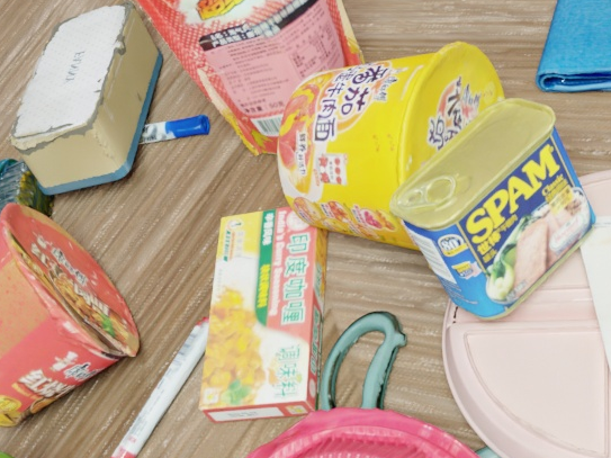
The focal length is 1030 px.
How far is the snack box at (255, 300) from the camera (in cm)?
71.9
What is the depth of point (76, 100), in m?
0.823
